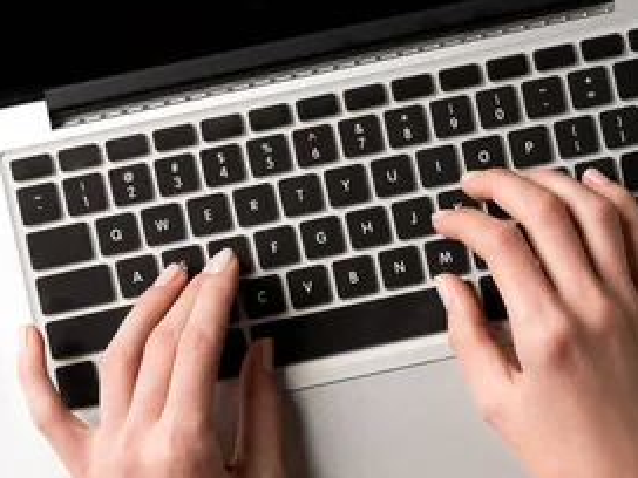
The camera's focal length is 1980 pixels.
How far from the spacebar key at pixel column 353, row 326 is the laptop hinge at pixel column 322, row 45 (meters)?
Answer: 0.116 meters
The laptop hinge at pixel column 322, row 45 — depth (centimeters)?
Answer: 80.7 centimeters
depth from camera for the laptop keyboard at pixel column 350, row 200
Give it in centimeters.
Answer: 79.9 centimeters
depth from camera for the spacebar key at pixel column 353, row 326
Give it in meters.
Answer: 0.796 meters
